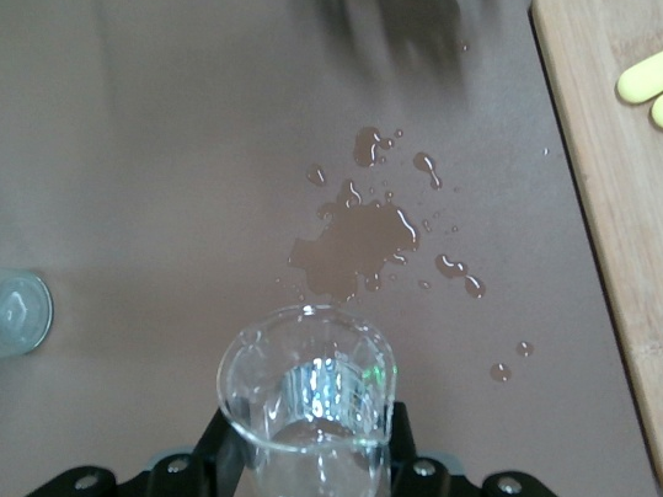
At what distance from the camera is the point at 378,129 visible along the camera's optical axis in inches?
13.38

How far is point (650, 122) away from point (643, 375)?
6.01 inches

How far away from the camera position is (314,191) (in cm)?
34.8

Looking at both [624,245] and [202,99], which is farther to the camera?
[202,99]

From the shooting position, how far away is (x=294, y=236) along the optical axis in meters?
0.350

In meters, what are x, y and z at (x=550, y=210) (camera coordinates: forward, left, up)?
(0.308, -0.144, 0.025)

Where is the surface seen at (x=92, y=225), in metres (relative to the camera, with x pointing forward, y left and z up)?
(0.392, 0.194, 0.018)

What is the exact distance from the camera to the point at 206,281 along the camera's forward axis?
36.5cm

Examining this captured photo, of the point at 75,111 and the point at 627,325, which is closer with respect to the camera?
the point at 627,325

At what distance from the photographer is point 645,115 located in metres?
0.282

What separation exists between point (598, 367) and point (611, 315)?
0.034 m

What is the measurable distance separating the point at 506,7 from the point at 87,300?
1.261ft

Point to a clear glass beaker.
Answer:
(306,412)

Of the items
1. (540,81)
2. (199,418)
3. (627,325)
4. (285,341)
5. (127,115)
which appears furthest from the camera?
(127,115)

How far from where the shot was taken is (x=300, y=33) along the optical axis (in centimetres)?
35.9

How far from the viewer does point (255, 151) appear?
36.2 centimetres

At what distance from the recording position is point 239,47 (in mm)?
371

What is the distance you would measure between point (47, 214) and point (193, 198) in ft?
0.445
